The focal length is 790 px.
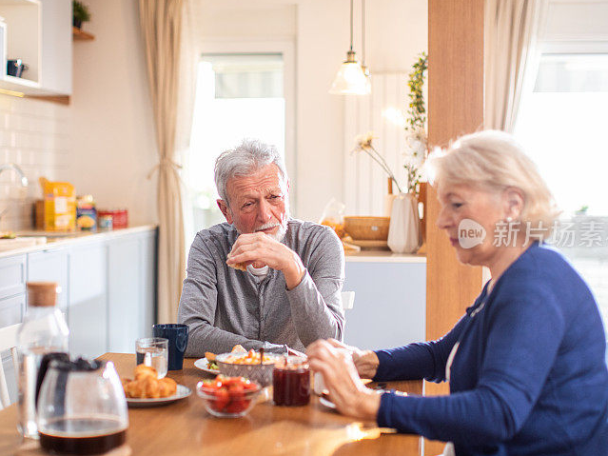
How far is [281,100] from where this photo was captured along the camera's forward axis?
224 inches

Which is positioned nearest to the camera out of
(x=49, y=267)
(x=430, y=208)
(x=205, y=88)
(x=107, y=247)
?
(x=430, y=208)

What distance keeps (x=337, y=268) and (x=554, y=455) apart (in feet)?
3.26

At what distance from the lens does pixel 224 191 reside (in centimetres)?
239

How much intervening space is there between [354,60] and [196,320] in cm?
275

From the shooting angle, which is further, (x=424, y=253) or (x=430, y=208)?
(x=424, y=253)

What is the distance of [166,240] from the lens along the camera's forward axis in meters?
5.48

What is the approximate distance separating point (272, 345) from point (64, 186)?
328 cm

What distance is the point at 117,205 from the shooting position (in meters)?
5.64

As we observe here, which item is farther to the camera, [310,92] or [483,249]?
[310,92]

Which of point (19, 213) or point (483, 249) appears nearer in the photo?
point (483, 249)

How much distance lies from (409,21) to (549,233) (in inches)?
159

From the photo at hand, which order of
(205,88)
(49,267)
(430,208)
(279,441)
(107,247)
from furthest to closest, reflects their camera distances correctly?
(205,88) → (107,247) → (49,267) → (430,208) → (279,441)

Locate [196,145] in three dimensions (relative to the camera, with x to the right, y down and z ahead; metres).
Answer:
(-0.78, -0.60, 5.74)

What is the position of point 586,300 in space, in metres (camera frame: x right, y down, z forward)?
(0.52, 0.13, 1.47)

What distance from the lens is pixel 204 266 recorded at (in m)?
2.33

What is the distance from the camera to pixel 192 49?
540 cm

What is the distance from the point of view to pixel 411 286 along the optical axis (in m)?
3.96

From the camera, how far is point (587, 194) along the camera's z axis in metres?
5.46

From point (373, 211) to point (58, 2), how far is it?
2.43m

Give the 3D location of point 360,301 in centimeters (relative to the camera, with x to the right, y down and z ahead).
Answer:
(28, 37, 398)

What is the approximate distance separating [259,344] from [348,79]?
2773 millimetres

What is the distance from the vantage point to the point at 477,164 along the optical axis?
1.54m
